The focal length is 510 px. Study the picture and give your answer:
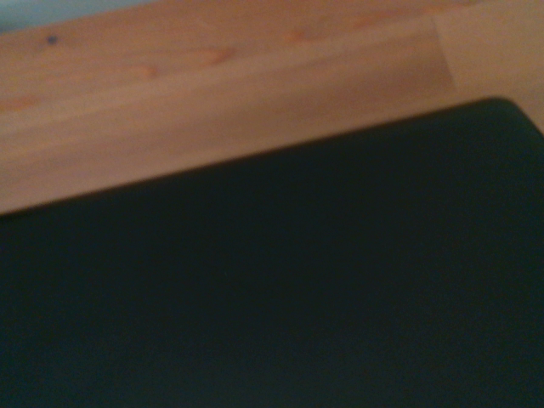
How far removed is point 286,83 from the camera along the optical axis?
10.32 inches

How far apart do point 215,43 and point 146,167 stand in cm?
7.3

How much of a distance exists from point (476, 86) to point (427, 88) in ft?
0.079

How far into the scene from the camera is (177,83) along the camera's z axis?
0.260 metres

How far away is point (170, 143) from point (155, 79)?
3.4 cm

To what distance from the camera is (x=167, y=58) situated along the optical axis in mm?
261

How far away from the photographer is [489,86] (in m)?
0.262

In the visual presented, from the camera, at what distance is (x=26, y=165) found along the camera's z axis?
0.250m

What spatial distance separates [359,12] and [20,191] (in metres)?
0.191

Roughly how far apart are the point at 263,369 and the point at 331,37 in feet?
0.548

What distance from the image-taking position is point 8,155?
0.822 feet

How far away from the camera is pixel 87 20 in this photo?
26.0 centimetres

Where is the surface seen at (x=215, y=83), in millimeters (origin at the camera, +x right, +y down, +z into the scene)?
(-29, -58, 261)

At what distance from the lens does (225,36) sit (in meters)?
0.264

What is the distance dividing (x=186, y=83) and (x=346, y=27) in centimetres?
8.7

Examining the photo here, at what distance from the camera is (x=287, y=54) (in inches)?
10.41

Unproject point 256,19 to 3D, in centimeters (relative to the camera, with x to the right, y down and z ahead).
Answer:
(-0.9, -9.2, 26.6)

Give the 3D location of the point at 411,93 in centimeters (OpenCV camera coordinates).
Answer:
(7.0, -5.4, 26.2)
